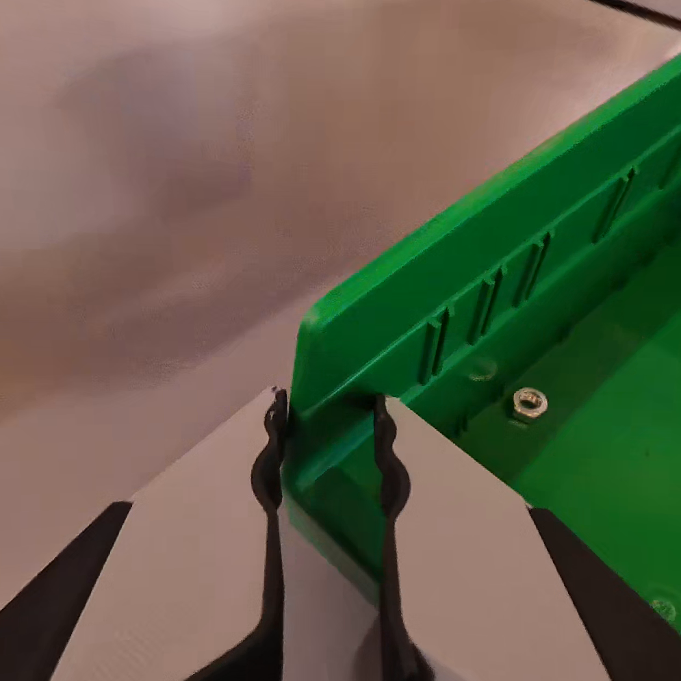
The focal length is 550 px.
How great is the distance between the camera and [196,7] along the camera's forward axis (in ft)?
1.51

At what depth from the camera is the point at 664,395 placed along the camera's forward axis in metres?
0.22

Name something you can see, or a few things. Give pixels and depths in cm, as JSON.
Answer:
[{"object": "table", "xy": [32, 161], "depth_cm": 33.3}, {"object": "green bin", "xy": [565, 233], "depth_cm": 18.7}]

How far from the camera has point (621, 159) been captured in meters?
0.19

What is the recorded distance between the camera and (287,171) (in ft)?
1.09

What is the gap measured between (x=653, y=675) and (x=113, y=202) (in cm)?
31.6

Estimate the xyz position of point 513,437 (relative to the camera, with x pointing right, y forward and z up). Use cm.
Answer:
(6.6, 20.8, -4.0)

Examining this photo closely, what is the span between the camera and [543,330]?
218 mm

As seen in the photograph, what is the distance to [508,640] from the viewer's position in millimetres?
65

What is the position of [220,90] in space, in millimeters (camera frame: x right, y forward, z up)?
(-76, 385, 148)

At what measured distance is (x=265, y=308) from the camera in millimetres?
261

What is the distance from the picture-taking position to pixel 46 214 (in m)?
0.30
